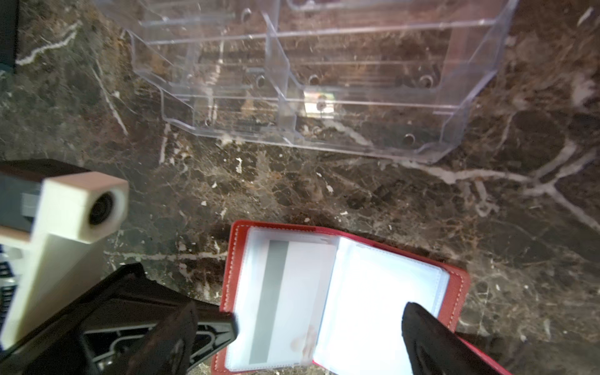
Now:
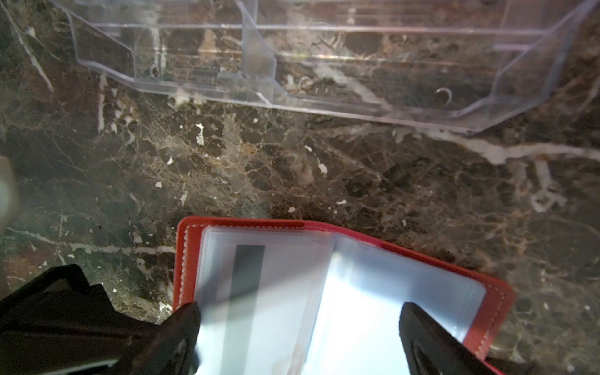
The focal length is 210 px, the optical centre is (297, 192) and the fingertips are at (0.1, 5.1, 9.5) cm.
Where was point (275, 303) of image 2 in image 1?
[294, 289]
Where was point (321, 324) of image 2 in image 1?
[330, 307]
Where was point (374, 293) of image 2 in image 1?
[371, 280]
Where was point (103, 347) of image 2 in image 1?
[174, 313]
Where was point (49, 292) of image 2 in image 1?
[127, 282]
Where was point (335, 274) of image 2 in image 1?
[340, 267]
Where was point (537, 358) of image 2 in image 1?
[497, 331]
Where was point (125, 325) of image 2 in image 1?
[187, 303]
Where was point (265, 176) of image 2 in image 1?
[287, 195]
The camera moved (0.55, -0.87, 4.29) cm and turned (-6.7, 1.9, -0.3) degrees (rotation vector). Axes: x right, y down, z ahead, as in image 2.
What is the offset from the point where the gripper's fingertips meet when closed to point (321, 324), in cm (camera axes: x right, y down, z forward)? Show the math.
Same point in image 1: (330, 307)
Lens distortion: small
With the camera's turn undone = (330, 307) rotated by (6.7, -1.9, 0.3) degrees = (321, 277)
Shift in y = 277 - 324 = -47 px
Pixels from centre = 277 - 192 = 85 px
Depth = (focal length · move down - pixels from centre · move ahead) / shift = (210 · (-0.87) - 85 · 4.29) / (-47) = (-182.7 - 364.65) / (-47) = -547.35 / (-47) = 11.6 cm
Right of the camera ≈ 1.4 cm
Down from the camera ≈ 6.7 cm
Offset = (right, down, depth) - fingertips = (1.4, 6.7, 11.6) - (0.1, 5.1, 9.5) = (1.3, 1.6, 2.1) cm
Between the fingers? no
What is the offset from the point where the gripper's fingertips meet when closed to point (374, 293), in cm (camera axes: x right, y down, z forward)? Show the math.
Same point in image 1: (371, 280)
Lens distortion: small
With the camera's turn undone = (371, 280) rotated by (6.7, -1.9, 0.3) degrees = (360, 252)
Shift in y = 252 - 293 = -41 px
Pixels from centre = 252 - 192 = 60 px
Depth = (focal length · move down - pixels from centre · move ahead) / shift = (210 · (-0.87) - 60 · 4.29) / (-41) = (-182.7 - 257.4) / (-41) = -440.1 / (-41) = 10.7 cm
Right of the camera ≈ 4.0 cm
Down from the camera ≈ 4.8 cm
Offset = (right, down, depth) - fingertips = (4.0, 4.8, 10.7) - (0.1, 5.1, 9.5) = (3.9, -0.3, 1.2) cm
Between the fingers? maybe
